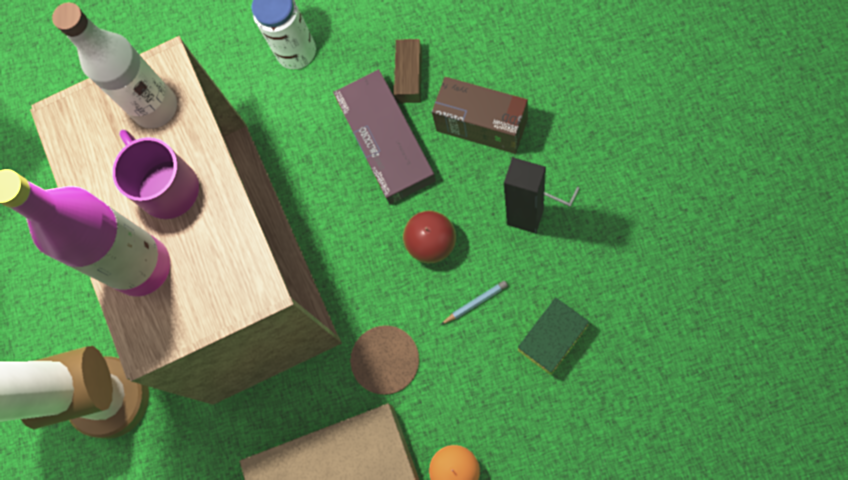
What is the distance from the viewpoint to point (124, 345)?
108.8 centimetres

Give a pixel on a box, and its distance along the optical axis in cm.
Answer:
[384,136], 140.0 cm

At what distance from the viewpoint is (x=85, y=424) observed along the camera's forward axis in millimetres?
1333

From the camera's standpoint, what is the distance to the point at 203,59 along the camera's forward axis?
1510 mm

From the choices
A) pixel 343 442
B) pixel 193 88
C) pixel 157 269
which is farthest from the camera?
pixel 343 442

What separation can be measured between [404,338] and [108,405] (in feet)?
1.368

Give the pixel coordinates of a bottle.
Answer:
(117, 69)

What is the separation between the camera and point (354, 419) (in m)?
1.279

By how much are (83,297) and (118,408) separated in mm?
198

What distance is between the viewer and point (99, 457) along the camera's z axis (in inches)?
53.31

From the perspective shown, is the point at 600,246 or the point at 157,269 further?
the point at 600,246

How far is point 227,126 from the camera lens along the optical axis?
143.4cm

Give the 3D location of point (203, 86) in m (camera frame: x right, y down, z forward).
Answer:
(-0.311, -0.217, 1.303)

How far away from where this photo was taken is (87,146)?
45.78 inches

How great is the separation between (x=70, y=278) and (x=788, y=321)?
1.071 metres

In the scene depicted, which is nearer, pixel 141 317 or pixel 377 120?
pixel 141 317

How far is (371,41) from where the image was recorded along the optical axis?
148.5 centimetres

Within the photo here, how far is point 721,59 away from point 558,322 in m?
0.486

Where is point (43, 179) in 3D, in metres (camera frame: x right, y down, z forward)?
(-0.611, -0.097, 1.484)
